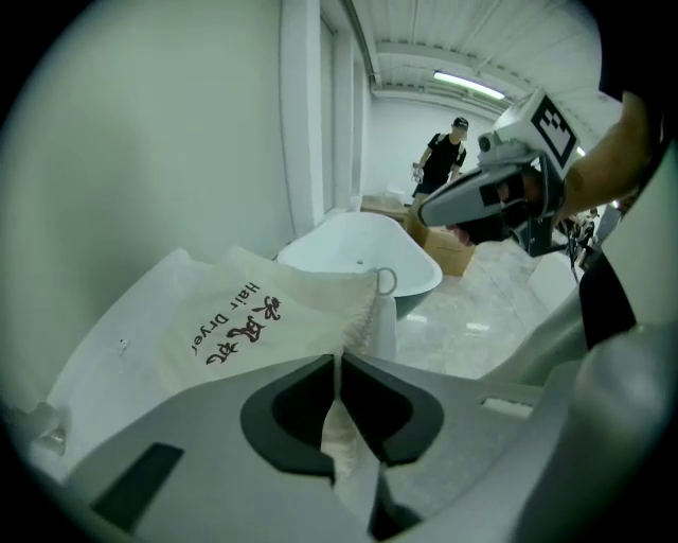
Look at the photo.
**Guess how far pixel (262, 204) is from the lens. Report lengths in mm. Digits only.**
757

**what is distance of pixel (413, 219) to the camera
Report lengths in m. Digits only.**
1.759

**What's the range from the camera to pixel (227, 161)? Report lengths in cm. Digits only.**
48.3

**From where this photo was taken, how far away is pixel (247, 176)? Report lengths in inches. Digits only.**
24.0

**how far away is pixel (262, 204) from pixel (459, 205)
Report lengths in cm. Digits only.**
86.7

